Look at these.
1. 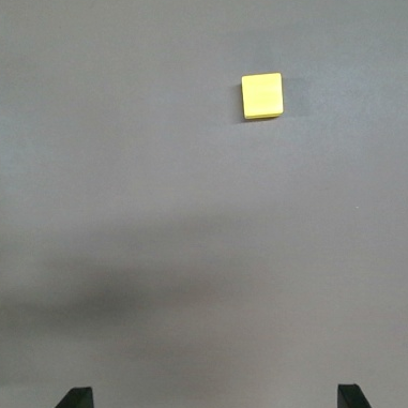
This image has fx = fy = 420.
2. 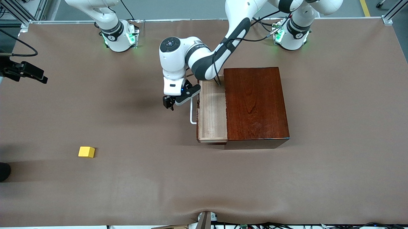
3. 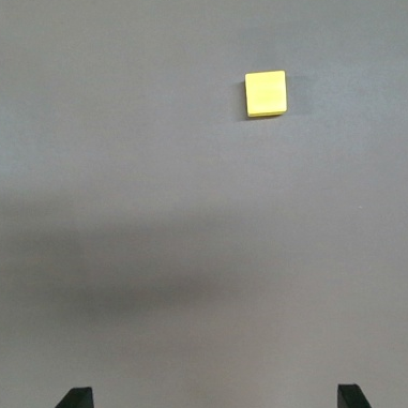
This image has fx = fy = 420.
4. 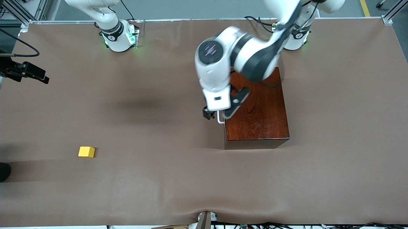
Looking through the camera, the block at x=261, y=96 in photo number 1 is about 0.514 m away.
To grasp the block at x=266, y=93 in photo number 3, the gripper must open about 0.052 m.
